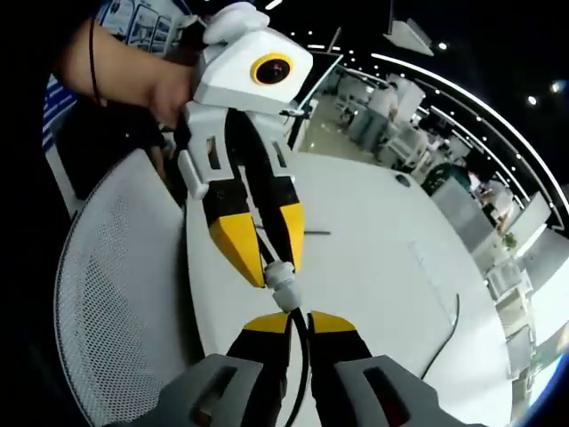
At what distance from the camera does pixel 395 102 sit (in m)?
2.619

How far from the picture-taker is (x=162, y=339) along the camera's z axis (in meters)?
0.165

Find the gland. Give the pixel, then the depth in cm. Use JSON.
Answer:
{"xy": [283, 283], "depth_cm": 11.2}

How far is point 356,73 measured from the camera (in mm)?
3932

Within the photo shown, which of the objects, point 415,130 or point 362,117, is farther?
point 362,117

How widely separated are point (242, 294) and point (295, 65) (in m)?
0.292

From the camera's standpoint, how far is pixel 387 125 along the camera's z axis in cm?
290.3

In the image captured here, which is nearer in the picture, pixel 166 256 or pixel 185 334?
pixel 185 334

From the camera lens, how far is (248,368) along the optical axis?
1.90 inches

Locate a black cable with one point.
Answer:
[304,357]

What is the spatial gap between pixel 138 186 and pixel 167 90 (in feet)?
0.558

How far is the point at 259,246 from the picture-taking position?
11.7 cm

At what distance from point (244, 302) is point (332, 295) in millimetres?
155

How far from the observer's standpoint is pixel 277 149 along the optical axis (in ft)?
0.477

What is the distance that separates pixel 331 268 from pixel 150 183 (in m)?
0.360

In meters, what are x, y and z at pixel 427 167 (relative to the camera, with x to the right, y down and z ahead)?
(3.042, -1.222, 3.346)

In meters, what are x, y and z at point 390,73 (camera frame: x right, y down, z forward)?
(2.603, -3.945, 3.318)

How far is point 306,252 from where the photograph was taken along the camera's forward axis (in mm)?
364

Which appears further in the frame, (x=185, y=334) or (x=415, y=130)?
(x=415, y=130)
